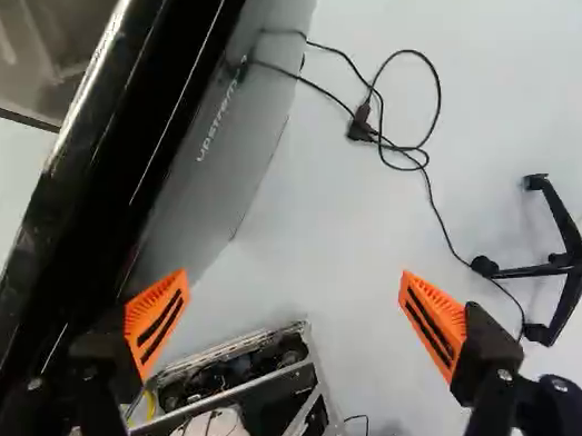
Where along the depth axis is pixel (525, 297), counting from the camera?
1043 mm.
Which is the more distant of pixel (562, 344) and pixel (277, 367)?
Pixel (562, 344).
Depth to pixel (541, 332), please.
979 mm.
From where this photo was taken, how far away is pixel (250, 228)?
914 mm.
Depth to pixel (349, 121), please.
924 mm.
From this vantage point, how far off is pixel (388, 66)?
918 mm.
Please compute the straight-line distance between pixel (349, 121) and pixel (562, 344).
1283 mm.
